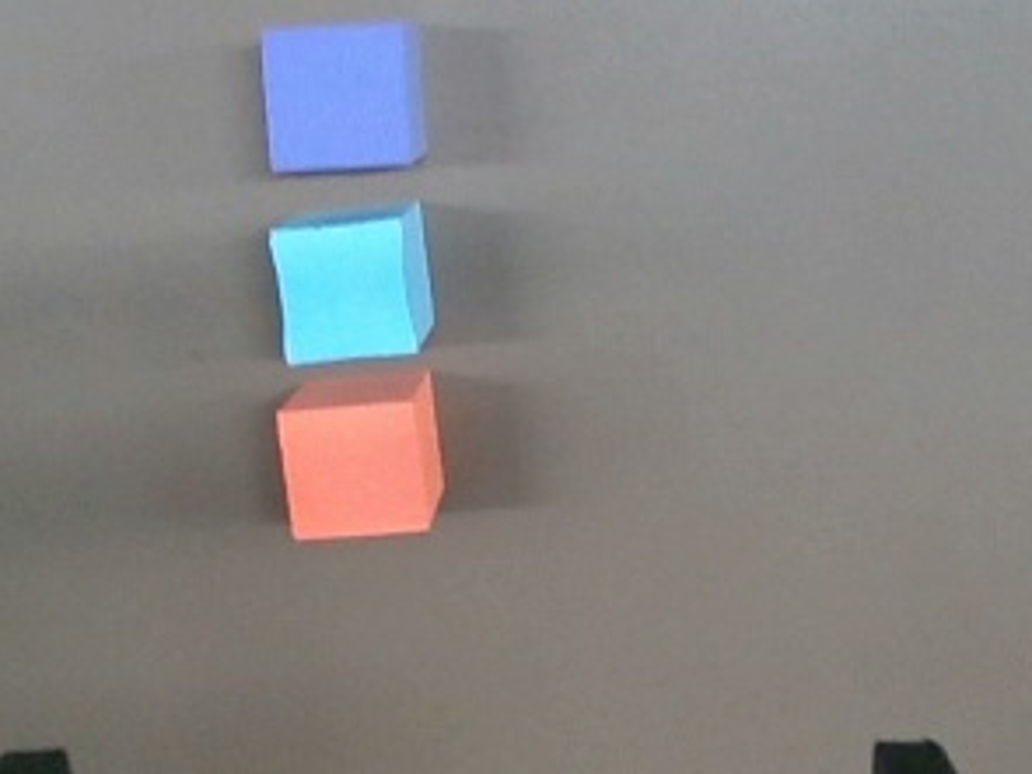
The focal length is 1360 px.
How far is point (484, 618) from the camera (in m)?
0.679
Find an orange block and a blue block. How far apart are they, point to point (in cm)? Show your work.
Orange block: at (358, 436), depth ≈ 60.1 cm
Blue block: at (341, 85), depth ≈ 56.9 cm
Difference in the image plane ≈ 15.1 cm
Depth difference = 60.1 - 56.9 = 3.2 cm
Distance = sqrt(difference in the image plane^2 + depth difference^2) = sqrt(15.1^2 + 3.2^2) = 15.4 cm
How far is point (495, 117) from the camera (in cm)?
63.4
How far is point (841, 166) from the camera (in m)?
0.632
